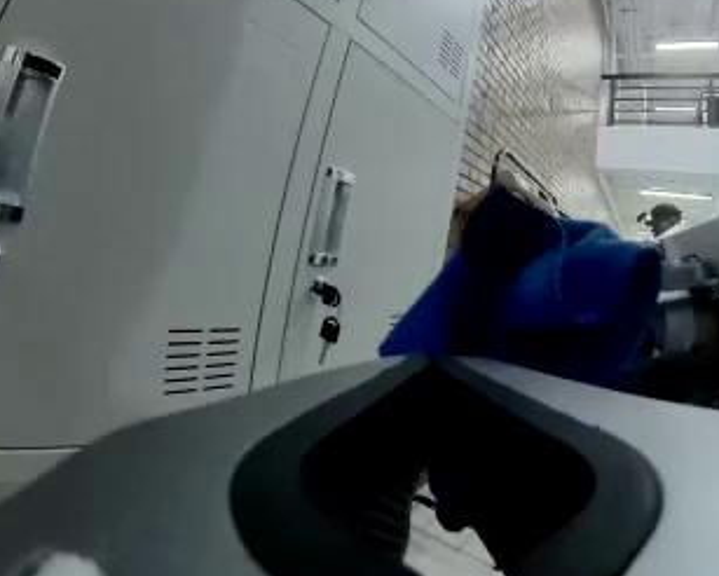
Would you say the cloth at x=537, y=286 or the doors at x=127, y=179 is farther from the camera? doors
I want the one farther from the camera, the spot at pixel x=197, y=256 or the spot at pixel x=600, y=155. spot at pixel x=600, y=155
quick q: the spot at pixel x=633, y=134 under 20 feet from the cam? yes
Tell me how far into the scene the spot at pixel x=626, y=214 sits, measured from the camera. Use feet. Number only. 13.6
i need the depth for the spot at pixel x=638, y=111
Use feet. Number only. 10.8
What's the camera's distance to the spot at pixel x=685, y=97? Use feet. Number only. 9.4
